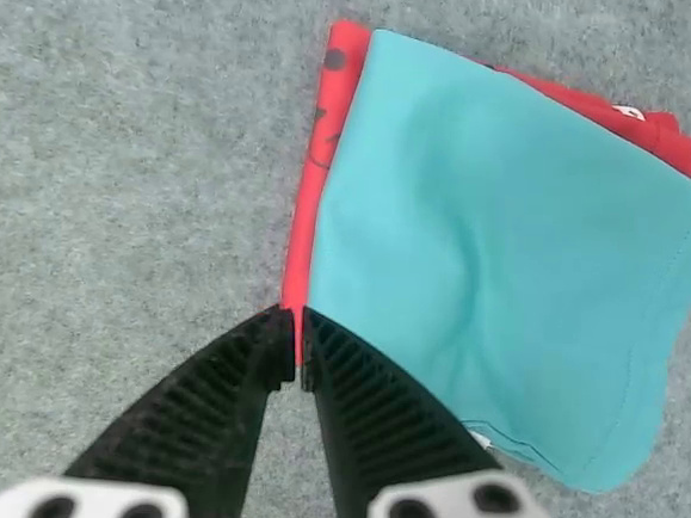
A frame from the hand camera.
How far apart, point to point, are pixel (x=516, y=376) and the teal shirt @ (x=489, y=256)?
approximately 5.2 cm
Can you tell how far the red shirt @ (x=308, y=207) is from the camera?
approximately 23.8 cm
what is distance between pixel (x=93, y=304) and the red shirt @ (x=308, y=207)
approximately 10.6 cm
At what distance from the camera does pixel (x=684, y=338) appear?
approximately 29.7 cm
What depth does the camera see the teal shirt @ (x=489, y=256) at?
approximately 22.0 cm
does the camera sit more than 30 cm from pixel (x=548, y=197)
no
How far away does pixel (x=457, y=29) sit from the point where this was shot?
approximately 24.8 cm
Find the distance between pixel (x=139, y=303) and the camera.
approximately 24.5 cm
